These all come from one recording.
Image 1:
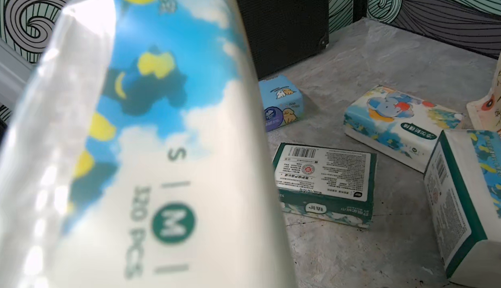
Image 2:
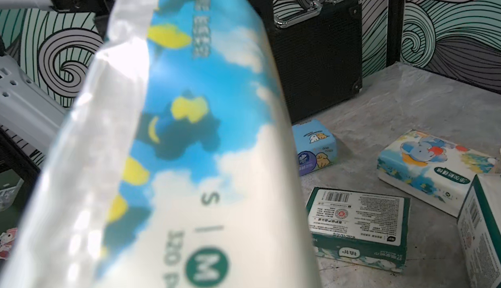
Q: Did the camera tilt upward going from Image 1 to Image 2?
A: yes
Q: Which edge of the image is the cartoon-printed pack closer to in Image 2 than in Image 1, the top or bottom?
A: bottom
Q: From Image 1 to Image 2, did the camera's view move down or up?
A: up
